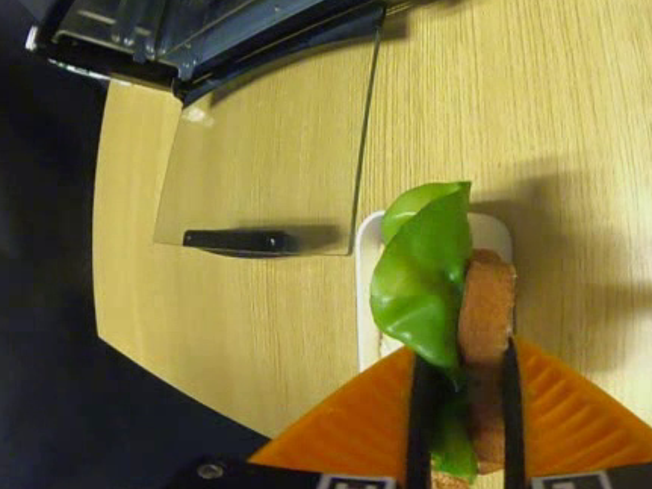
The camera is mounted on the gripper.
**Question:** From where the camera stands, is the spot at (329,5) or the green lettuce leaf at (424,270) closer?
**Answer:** the green lettuce leaf at (424,270)

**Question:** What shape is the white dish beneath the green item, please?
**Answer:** Rectangular with rounded corners

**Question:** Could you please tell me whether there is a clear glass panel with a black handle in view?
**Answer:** Yes, there is a clear glass panel with a black handle.

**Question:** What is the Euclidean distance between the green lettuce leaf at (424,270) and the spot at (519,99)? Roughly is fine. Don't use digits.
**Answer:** one hundred fifty-nine millimetres

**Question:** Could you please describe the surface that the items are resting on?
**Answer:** A light wood-grain tabletop

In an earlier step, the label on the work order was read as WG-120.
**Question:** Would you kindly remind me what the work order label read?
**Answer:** WG-120

